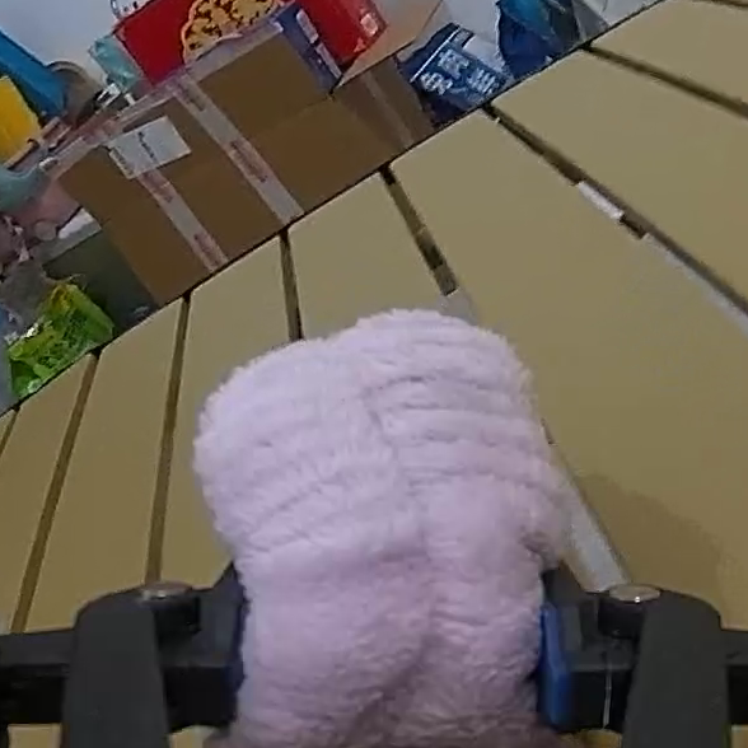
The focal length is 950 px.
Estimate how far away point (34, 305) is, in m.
2.03
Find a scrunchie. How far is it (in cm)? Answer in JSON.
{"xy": [384, 556], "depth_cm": 10.7}
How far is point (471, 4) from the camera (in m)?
1.85
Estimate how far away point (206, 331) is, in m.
0.38
